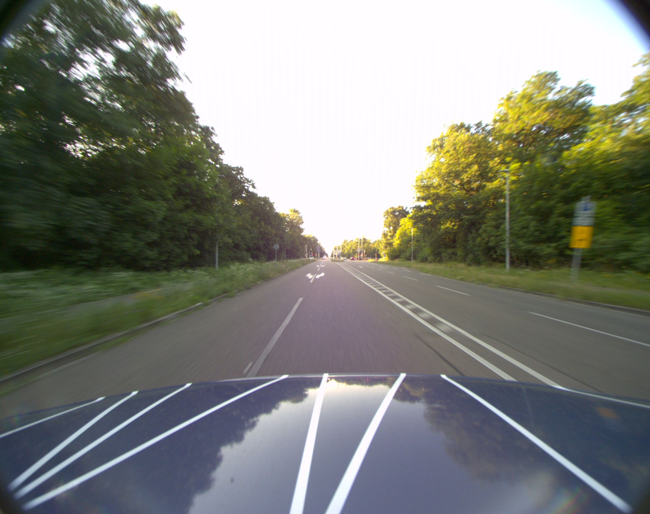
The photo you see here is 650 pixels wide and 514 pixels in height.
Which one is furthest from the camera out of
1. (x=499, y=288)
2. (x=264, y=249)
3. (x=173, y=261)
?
(x=264, y=249)

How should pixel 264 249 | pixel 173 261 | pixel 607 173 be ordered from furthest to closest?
pixel 264 249 → pixel 607 173 → pixel 173 261

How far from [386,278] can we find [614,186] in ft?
52.8

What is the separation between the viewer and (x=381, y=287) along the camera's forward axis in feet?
38.4

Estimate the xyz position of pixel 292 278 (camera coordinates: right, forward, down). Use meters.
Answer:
(-2.62, 17.90, 1.48)

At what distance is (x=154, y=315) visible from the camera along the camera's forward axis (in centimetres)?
636

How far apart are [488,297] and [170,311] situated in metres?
11.8

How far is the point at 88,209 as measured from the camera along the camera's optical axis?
9.42m

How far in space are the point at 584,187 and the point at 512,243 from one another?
5904mm

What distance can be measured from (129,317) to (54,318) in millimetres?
1277

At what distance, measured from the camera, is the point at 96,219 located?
915cm

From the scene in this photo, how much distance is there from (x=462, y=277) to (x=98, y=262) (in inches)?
837

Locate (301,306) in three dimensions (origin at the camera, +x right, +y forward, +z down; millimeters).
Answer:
(-840, 7745, 1593)

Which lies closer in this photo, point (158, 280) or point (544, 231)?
point (158, 280)

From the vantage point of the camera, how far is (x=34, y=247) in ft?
25.0

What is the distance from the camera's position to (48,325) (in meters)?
4.21

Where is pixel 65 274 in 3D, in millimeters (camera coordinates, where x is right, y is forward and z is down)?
(-9848, 8610, 554)

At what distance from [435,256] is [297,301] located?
127 feet

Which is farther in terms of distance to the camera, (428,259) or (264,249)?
(428,259)

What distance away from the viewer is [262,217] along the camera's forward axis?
41.1 metres

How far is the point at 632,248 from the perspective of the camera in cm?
1215

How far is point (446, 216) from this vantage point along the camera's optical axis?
27.1 m
